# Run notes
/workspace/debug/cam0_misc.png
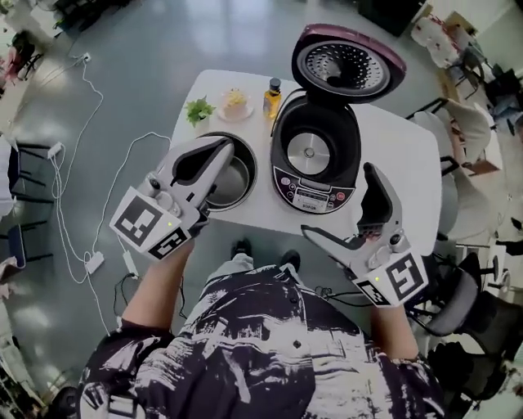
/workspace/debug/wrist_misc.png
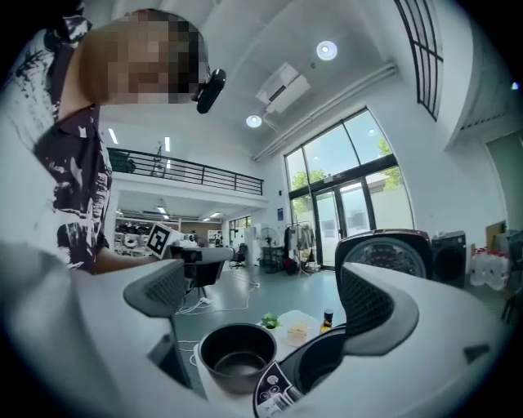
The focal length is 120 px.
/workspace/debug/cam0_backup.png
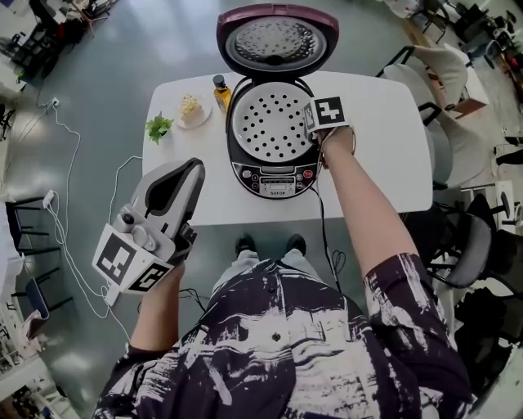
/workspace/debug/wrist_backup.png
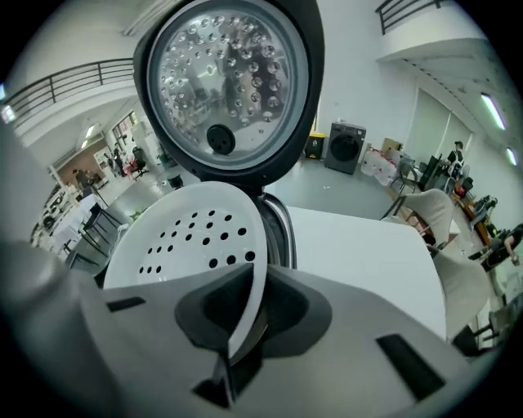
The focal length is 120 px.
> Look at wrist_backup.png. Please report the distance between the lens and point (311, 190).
179 cm.
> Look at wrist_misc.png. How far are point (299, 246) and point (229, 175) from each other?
368 cm.
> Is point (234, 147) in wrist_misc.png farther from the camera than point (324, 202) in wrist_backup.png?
Yes.
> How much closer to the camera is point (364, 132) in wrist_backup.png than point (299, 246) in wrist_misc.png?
178 cm.
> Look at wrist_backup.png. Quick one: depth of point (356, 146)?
167 cm.
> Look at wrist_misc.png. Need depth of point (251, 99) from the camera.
355 cm.
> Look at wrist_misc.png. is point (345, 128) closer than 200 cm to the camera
No.
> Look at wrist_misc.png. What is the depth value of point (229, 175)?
485 cm.
